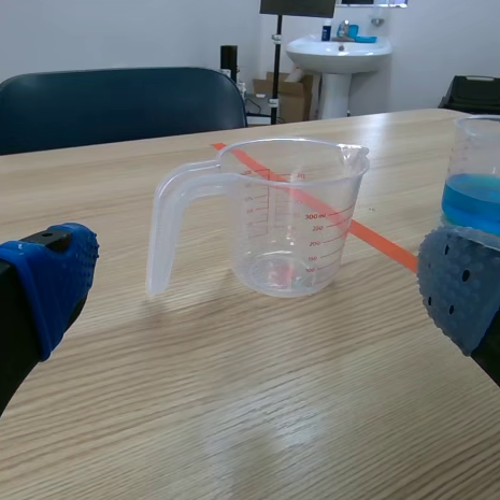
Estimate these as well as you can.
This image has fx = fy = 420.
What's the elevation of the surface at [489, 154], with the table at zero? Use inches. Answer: 2.9 in
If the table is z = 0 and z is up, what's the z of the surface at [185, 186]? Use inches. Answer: 3.1 in
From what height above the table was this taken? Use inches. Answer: 6.7 in
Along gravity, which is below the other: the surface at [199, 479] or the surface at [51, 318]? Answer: the surface at [199, 479]
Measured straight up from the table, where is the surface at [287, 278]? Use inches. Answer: 0.7 in
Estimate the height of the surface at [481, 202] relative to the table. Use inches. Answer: 1.3 in
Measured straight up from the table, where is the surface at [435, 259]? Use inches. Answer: 4.6 in
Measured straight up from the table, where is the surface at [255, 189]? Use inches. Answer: 3.3 in
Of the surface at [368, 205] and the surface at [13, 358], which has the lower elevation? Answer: the surface at [368, 205]
